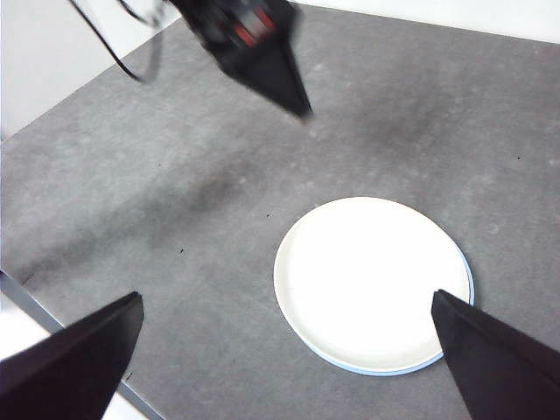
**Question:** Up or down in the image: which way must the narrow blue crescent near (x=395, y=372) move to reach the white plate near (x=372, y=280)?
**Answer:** up

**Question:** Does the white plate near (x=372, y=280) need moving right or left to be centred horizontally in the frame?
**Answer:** left

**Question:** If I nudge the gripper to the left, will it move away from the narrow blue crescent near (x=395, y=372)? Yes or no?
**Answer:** Yes.

